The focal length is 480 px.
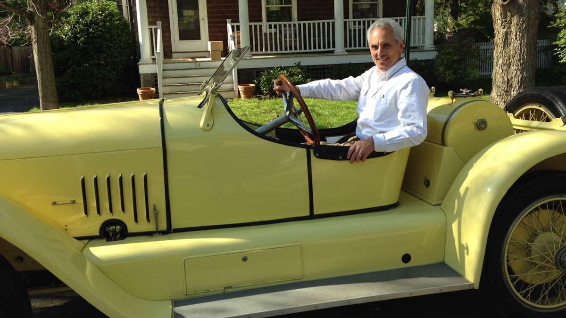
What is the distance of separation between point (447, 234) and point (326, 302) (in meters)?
0.96

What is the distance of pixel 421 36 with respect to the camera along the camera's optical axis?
15172 mm

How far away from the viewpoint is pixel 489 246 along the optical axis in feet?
9.96

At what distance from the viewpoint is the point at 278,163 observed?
119 inches

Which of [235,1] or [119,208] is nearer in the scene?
[119,208]

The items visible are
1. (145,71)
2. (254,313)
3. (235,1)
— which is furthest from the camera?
(235,1)

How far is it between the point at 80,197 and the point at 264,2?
14623mm

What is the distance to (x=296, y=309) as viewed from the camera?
8.77ft

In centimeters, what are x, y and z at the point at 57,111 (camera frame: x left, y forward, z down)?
(148, 317, -31)

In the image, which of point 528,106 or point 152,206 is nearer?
point 152,206

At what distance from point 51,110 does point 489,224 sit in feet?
9.56

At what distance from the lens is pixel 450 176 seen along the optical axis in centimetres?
334

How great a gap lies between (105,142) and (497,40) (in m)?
7.82

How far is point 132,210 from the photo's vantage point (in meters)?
2.91

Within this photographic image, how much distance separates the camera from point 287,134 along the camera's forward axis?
3.87 meters

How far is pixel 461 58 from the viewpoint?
1420 cm

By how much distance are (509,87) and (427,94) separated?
6146mm

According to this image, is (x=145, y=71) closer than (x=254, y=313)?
No

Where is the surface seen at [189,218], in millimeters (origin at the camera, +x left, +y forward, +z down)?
(572, 2975, 368)

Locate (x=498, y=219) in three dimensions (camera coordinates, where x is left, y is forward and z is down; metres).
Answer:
(-1.35, 3.03, 0.38)

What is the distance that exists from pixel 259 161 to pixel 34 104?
12467mm

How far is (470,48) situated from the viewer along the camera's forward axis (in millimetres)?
14383

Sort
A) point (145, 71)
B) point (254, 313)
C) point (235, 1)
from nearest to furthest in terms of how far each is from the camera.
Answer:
point (254, 313), point (145, 71), point (235, 1)
